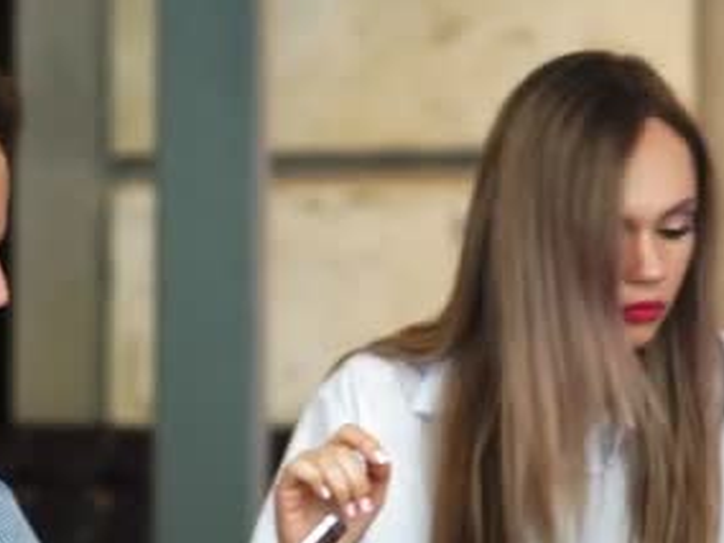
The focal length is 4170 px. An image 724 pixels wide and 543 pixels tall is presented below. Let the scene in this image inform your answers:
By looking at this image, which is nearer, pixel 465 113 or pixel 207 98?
pixel 207 98

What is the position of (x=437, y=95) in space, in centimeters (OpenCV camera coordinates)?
(14, -33, 794)

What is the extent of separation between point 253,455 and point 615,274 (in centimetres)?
149

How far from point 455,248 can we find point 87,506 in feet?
2.82

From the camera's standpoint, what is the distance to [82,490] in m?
7.80

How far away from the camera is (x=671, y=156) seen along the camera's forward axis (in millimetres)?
4984

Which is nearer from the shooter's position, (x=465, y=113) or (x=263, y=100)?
(x=263, y=100)

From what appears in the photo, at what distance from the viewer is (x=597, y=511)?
16.5 feet

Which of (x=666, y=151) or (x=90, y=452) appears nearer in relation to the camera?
(x=666, y=151)

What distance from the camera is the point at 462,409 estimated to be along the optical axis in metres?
5.03

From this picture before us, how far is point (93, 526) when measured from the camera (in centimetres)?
776

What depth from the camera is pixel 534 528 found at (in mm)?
4915

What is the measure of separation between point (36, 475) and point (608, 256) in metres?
3.08

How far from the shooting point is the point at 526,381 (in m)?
4.94

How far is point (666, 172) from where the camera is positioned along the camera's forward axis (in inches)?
195

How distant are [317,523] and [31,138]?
3.72 m

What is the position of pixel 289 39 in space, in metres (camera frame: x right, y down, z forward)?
(-0.14, -0.44, 7.96)

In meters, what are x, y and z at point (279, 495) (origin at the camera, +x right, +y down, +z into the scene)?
(-0.09, 0.24, 4.43)

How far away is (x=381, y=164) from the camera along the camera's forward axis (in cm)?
800

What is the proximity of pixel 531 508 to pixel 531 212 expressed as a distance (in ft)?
1.16

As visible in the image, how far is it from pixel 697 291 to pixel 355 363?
0.43 m

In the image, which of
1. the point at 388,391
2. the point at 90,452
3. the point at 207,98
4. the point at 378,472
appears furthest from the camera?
the point at 90,452

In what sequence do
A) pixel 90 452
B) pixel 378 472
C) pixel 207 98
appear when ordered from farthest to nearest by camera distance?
1. pixel 90 452
2. pixel 207 98
3. pixel 378 472
